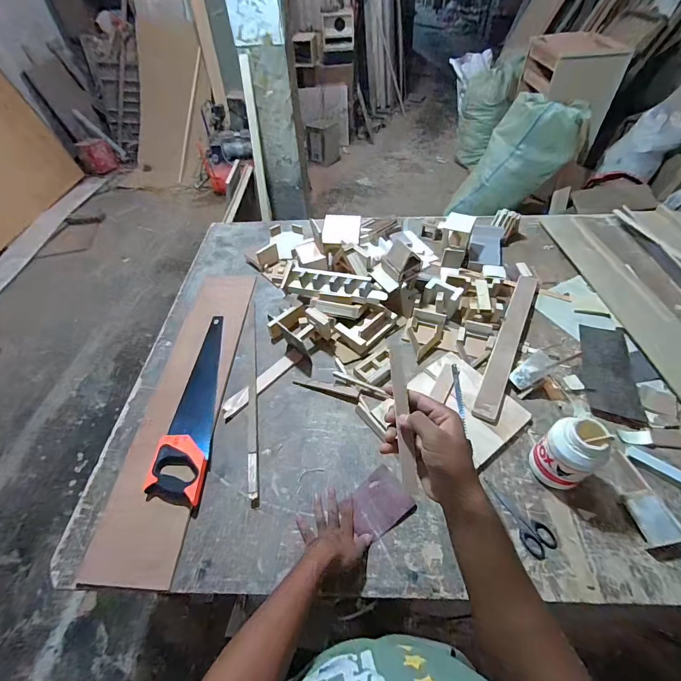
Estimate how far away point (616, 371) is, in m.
0.86
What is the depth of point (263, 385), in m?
0.89
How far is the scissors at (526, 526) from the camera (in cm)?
67.5
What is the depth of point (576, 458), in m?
0.62
